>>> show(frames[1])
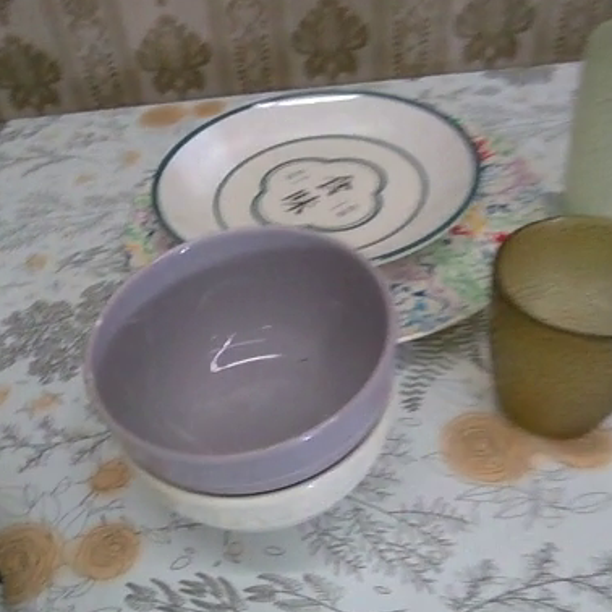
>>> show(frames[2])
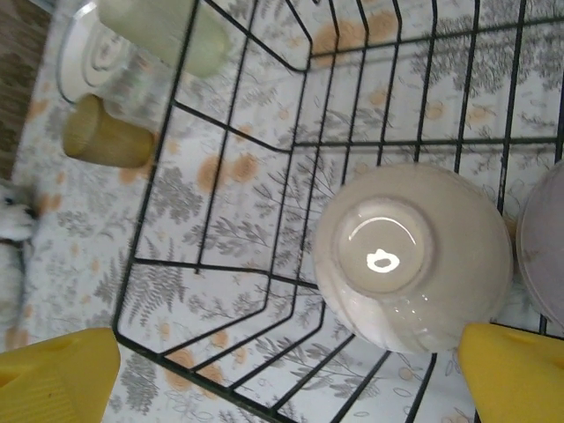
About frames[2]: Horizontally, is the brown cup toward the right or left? Left
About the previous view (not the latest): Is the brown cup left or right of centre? Right
